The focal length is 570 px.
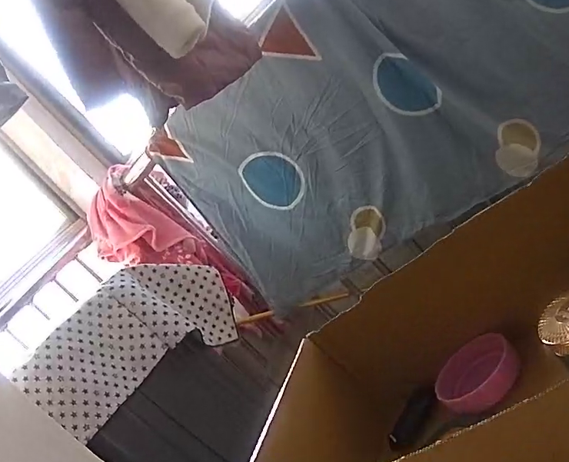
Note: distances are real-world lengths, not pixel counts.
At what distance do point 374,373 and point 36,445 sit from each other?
2.612 ft

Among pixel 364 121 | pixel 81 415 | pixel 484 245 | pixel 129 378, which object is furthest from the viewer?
pixel 364 121

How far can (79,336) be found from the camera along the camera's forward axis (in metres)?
1.246

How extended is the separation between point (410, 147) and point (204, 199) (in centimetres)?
71.8

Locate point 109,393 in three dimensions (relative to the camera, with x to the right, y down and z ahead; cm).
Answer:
(-39.6, 34.2, 120.1)

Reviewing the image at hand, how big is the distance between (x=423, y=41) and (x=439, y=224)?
0.558 meters

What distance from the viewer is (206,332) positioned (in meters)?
1.451

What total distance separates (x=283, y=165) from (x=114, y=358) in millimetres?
810

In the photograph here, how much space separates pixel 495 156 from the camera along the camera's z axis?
1541mm

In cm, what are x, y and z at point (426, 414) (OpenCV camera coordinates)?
(11.4, 14.7, 43.6)

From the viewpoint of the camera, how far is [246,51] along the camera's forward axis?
1.443 meters

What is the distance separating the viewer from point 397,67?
1.522 m

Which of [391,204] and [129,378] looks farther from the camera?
[391,204]

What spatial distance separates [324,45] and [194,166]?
1.984 ft

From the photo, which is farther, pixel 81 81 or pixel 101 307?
pixel 101 307

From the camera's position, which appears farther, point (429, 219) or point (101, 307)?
point (429, 219)

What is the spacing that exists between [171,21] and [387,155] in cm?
77.9

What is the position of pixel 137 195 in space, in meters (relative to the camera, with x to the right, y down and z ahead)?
(-0.535, -0.141, 2.055)

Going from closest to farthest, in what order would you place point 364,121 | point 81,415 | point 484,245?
1. point 484,245
2. point 81,415
3. point 364,121

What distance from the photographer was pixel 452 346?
0.440m

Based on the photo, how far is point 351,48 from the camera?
5.065 ft

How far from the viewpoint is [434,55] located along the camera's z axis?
1.475 meters

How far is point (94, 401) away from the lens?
45.97 inches
